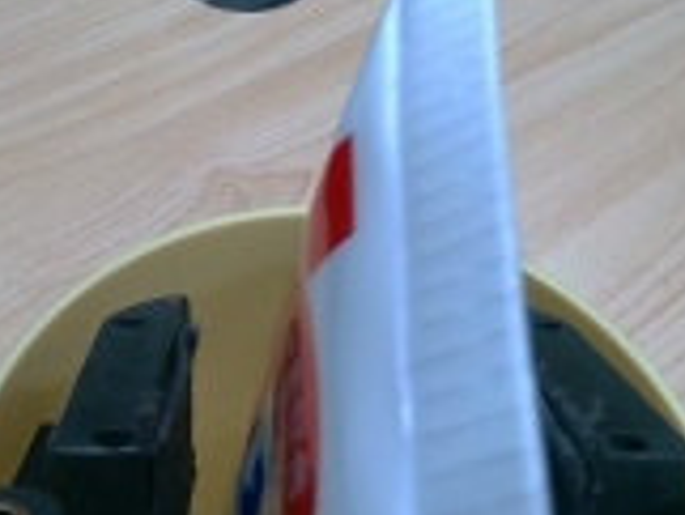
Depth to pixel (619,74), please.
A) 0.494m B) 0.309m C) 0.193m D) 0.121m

B

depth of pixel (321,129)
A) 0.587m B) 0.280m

B

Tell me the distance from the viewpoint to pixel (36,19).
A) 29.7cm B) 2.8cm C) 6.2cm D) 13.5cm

A

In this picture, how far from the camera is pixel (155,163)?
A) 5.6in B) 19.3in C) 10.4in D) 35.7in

C

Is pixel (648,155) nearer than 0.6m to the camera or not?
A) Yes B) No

A

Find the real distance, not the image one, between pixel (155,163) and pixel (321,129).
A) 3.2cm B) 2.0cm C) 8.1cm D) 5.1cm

D

